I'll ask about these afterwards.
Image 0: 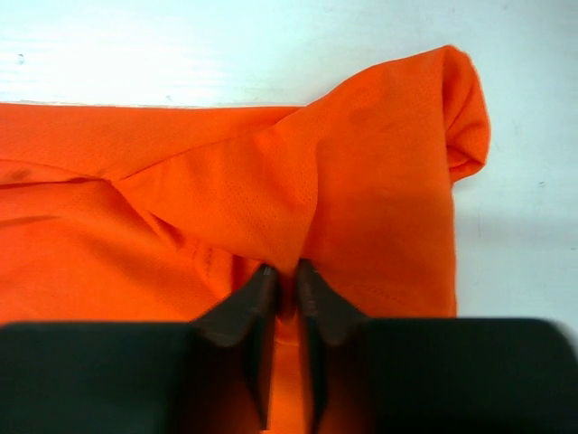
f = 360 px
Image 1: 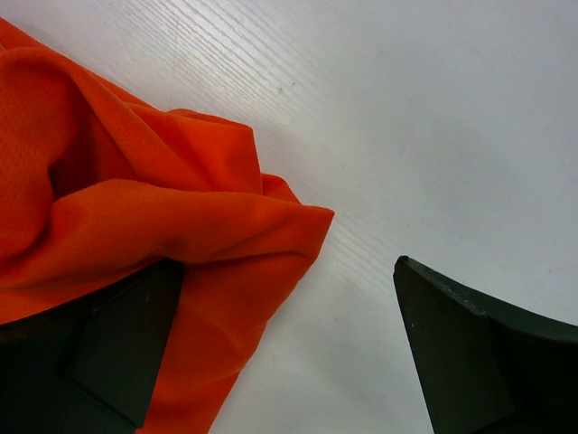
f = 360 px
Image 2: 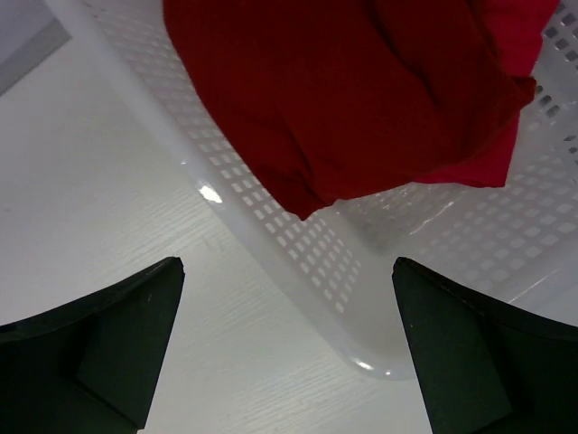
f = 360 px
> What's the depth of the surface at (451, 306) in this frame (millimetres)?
approximately 94 millimeters
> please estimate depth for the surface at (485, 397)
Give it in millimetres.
approximately 78 millimeters
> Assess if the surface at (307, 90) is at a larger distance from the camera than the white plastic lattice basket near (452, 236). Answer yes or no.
no
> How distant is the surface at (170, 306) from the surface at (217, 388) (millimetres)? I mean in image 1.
approximately 61 millimeters
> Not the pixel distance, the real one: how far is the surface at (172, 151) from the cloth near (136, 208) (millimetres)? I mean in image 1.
approximately 28 millimeters
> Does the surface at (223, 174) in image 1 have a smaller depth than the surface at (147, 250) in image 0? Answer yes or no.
yes
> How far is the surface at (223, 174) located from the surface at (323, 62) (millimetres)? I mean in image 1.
approximately 97 millimeters
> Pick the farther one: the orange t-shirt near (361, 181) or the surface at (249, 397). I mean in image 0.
the orange t-shirt near (361, 181)
